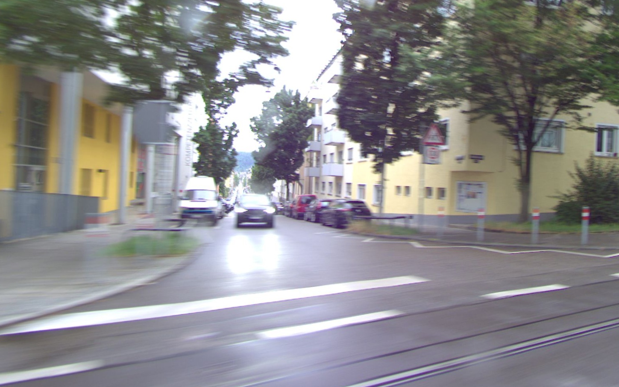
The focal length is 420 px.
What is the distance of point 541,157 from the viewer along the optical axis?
56.9 ft

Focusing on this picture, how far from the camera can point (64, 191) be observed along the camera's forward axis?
14056 mm

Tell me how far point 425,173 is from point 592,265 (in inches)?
507

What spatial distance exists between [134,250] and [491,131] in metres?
14.0

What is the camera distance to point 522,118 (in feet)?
46.7

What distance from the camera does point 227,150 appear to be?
123 ft

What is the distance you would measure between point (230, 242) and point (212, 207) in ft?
34.6

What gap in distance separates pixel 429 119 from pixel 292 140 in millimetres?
29190

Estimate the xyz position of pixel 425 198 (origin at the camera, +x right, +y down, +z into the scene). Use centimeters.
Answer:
(562, 22, 2025)

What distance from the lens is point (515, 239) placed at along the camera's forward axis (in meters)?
11.4

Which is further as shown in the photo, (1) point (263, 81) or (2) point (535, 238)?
(1) point (263, 81)

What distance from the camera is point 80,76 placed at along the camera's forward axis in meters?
17.3

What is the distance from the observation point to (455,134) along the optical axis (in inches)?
688

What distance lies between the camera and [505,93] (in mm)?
14892

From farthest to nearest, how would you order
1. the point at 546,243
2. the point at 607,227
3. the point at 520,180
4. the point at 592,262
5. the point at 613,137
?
the point at 613,137 → the point at 520,180 → the point at 607,227 → the point at 546,243 → the point at 592,262

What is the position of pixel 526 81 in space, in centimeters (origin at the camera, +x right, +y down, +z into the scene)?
(735, -363, 1388)

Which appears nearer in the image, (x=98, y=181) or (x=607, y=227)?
(x=607, y=227)

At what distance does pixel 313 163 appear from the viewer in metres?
52.4

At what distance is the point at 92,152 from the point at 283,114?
2417 centimetres

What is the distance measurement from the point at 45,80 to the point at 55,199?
706cm

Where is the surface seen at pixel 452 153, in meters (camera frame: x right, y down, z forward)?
(6.08, -1.65, 17.69)

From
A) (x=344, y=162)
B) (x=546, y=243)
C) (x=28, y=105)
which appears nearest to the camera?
(x=546, y=243)

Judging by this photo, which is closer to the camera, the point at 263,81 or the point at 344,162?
the point at 263,81
